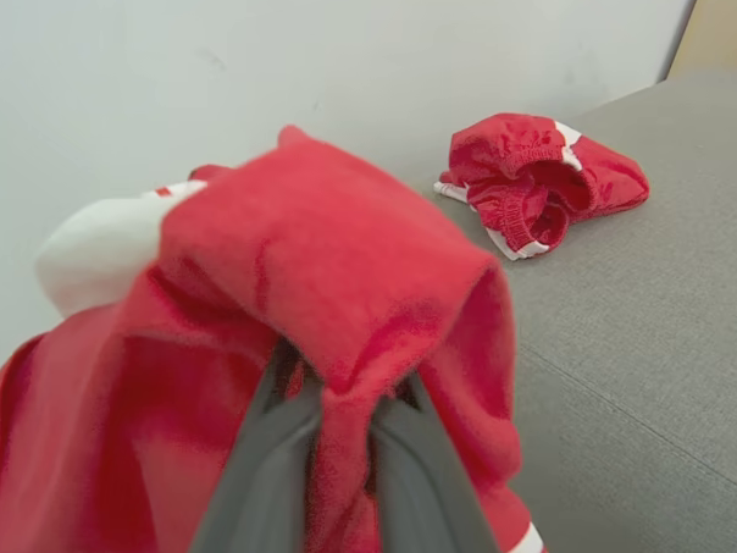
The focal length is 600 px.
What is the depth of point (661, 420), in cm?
43.8
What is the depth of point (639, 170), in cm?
61.1
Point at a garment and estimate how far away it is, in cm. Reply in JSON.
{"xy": [538, 178], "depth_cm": 55.4}
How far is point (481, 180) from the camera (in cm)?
57.1
